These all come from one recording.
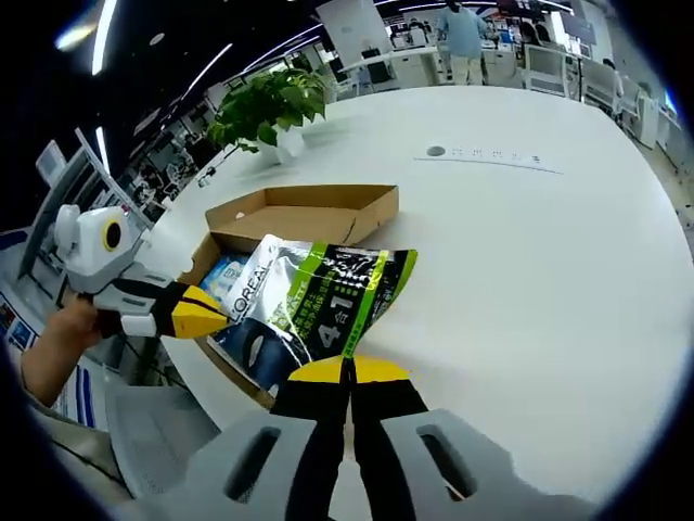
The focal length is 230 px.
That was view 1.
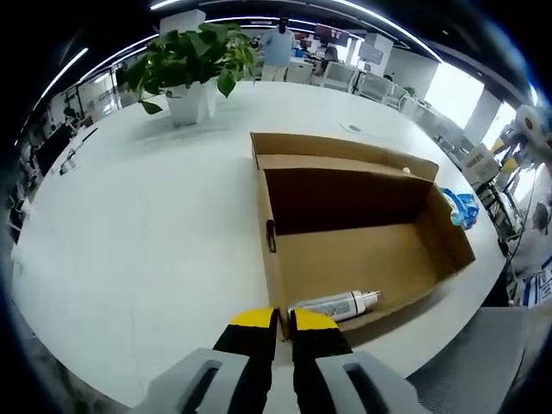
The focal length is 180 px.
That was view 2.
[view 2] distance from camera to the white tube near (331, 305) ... 16.5 cm
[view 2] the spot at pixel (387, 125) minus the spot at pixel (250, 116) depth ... 15.8 cm
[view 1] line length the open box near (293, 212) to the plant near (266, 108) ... 34.6 cm
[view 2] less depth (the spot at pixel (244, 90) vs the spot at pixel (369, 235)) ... the spot at pixel (369, 235)
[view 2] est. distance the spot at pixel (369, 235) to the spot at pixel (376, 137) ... 40.9 cm
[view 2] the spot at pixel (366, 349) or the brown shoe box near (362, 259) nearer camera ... the spot at pixel (366, 349)
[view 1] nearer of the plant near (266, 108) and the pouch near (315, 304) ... the pouch
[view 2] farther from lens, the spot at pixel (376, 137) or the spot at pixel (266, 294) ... the spot at pixel (376, 137)
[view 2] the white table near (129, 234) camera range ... 20.6 cm
